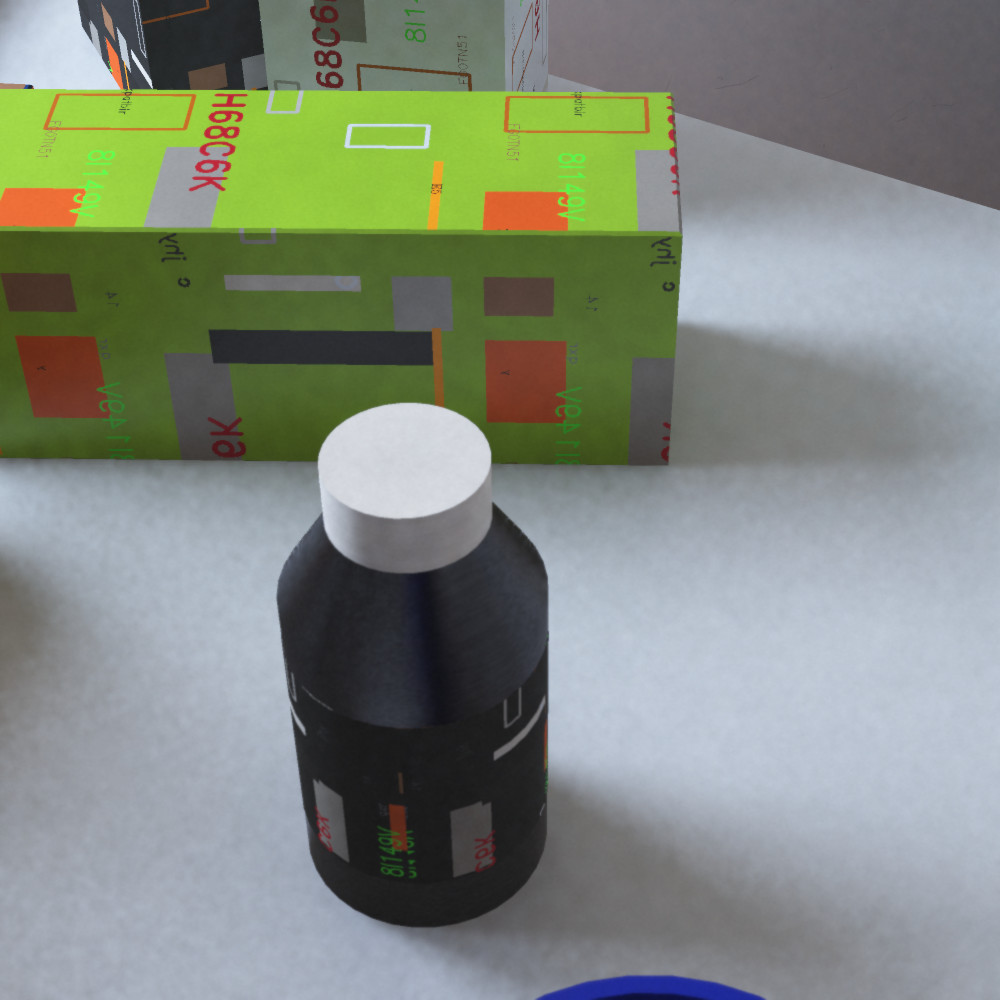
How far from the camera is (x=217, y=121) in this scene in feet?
1.54

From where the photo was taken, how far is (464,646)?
0.33 metres

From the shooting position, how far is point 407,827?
0.36m

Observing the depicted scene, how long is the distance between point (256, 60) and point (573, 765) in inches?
10.62

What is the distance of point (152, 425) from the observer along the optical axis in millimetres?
478

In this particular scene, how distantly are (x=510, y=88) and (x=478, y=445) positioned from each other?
0.761 feet

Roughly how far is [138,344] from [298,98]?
75 millimetres

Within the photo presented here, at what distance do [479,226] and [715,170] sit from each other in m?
0.17

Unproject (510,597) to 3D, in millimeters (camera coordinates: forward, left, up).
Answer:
(340, -2, -17)

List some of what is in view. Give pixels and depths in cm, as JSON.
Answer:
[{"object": "bottle", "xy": [417, 673], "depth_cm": 33.3}]

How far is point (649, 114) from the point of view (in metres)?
0.47

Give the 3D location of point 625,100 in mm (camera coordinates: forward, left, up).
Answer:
(476, -31, 100)

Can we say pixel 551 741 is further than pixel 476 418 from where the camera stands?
No

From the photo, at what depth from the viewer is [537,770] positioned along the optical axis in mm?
372

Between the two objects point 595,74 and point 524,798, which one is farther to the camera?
point 595,74

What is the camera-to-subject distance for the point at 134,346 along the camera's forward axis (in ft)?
1.51

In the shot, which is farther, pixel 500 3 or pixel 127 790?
pixel 500 3

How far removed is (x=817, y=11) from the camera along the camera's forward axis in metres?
0.72
